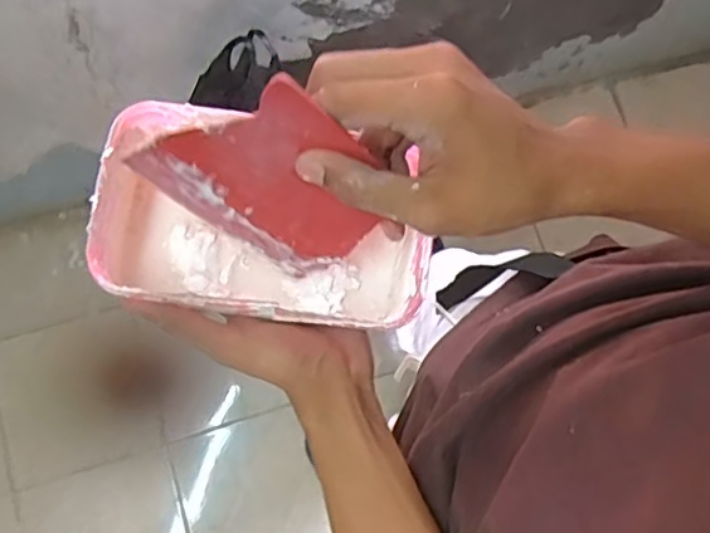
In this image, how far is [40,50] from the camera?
3.185 feet

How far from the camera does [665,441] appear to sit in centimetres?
28.8

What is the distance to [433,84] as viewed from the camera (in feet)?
0.975

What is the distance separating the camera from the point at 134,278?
43.0 cm

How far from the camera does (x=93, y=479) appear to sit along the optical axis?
1433 millimetres

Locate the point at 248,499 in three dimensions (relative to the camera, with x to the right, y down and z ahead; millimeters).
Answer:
(-210, 462, 1392)

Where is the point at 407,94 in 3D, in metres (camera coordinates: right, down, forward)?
(0.022, -0.073, 0.299)

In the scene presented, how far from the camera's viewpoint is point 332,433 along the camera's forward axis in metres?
0.415

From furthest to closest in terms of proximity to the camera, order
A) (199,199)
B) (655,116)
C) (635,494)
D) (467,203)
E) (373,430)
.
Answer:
(655,116), (373,430), (199,199), (467,203), (635,494)

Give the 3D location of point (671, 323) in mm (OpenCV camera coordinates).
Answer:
(154, 28, 342)

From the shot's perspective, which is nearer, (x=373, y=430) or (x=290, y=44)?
(x=373, y=430)

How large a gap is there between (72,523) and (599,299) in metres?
1.331

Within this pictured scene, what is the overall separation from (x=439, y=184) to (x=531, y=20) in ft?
3.760

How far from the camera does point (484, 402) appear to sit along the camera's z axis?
16.29 inches

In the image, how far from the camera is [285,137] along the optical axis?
1.066 feet

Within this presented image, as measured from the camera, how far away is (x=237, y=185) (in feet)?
1.169

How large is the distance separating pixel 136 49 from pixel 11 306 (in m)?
0.718

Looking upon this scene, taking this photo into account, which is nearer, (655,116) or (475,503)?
(475,503)

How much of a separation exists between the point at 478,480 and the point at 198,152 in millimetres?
232

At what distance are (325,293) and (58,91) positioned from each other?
82.5 cm

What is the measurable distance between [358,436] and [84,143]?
39.17 inches

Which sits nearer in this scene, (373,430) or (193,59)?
(373,430)

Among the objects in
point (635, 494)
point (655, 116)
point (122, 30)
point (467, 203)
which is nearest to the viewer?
point (635, 494)
